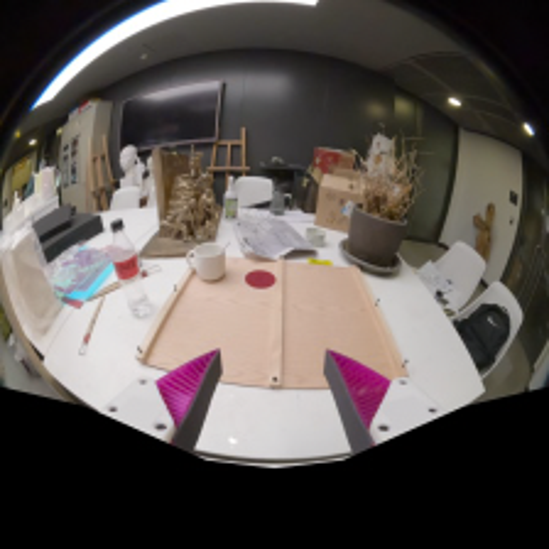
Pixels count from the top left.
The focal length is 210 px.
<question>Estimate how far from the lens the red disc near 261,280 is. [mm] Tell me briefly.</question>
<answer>623 millimetres from the camera.</answer>
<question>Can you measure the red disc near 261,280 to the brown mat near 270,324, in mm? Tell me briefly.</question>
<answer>Approximately 174 millimetres.</answer>
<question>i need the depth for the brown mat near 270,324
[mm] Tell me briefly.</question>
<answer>About 481 millimetres.</answer>
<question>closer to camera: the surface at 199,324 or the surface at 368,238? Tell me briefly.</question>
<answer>the surface at 199,324</answer>
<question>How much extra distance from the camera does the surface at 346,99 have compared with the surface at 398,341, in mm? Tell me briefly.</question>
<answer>1460 millimetres farther.</answer>
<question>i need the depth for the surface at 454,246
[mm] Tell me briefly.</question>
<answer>1135 millimetres.</answer>
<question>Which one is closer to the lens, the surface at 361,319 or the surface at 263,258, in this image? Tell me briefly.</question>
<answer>The surface at 361,319, by the look of it.</answer>
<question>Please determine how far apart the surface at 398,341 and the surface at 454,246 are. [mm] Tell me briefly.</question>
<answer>roughly 1271 millimetres</answer>
